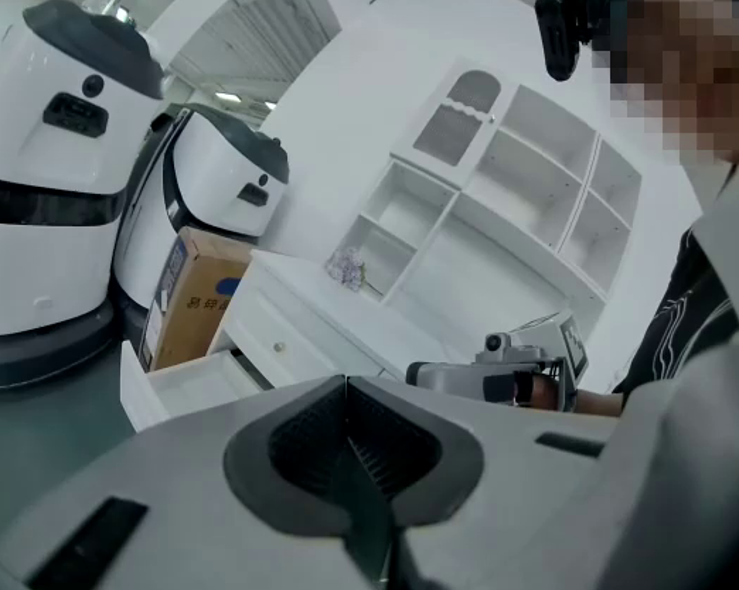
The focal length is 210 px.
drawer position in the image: (190, 384)
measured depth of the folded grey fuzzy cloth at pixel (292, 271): not visible
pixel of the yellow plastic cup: yellow plastic cup not found
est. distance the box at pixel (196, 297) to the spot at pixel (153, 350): 0.270 meters
